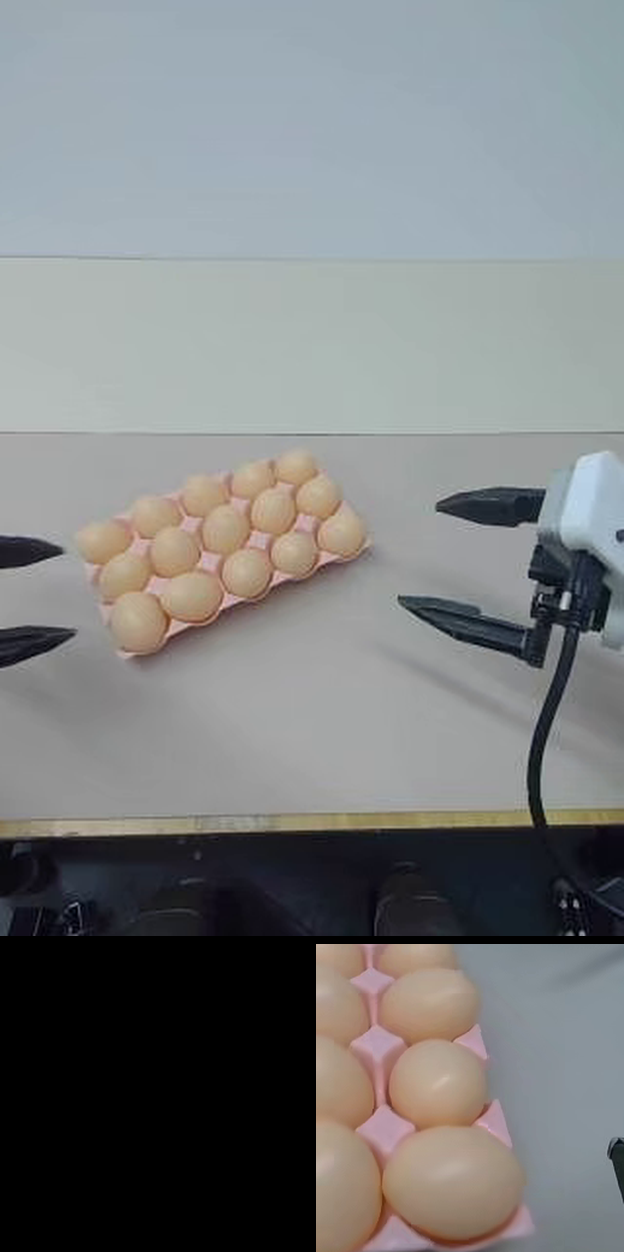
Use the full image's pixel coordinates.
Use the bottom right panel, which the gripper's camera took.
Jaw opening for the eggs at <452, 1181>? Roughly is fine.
Approximately 5 cm.
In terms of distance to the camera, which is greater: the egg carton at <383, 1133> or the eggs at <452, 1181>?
That would be the egg carton.
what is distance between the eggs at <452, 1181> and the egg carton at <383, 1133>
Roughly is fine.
That's roughly 4 cm.
